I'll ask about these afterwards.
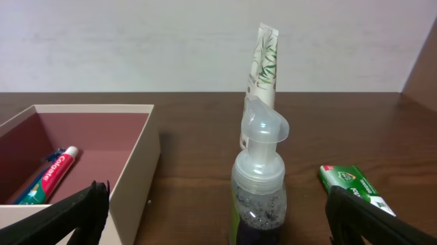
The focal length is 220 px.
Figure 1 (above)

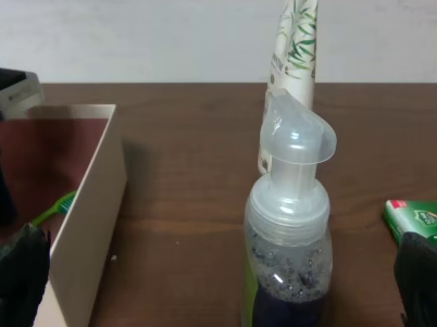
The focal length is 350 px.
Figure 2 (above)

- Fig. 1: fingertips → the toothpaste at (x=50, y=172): 0.323 m
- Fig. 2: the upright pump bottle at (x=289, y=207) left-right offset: 0.032 m right
